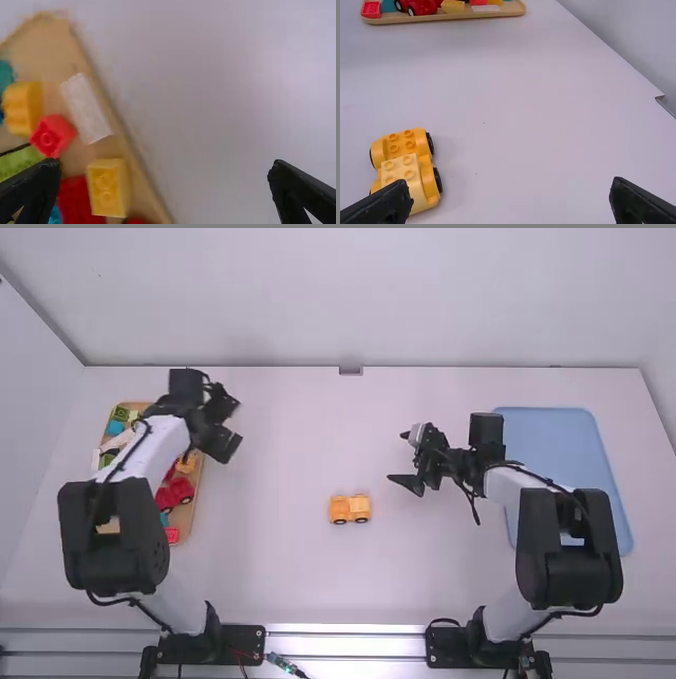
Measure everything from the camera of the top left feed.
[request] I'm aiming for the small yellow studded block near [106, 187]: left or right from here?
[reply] left
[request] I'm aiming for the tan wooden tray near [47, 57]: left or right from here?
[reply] left
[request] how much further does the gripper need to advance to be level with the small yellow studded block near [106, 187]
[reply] approx. 7 centimeters
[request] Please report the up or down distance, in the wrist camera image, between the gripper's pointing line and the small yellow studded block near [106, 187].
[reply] down by 9 centimeters
